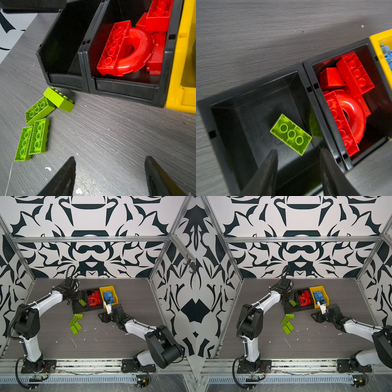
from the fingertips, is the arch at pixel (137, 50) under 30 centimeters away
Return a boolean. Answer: true
